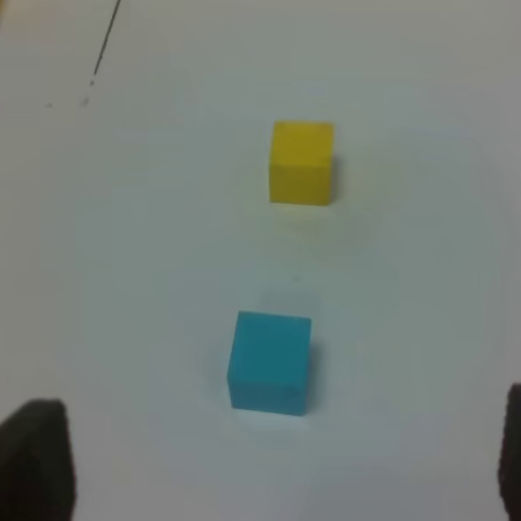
Is the closest approach of the TCP's axis to the yellow cube located at [300, 161] within 2 cm?
A: Yes
B: No
B: No
Is the closest approach of the TCP's axis to the sky-blue cube located at [269, 361] within 5 cm?
A: Yes
B: No
B: No
Along the approach direction, how far is the sky-blue cube located at [269, 361] past the fingertips?
A: 10 cm
B: 5 cm
C: 20 cm
C: 20 cm
Determine the axial distance between the fingertips and the yellow cube located at [300, 161].
A: 50 cm
B: 77 cm
C: 32 cm
C: 32 cm
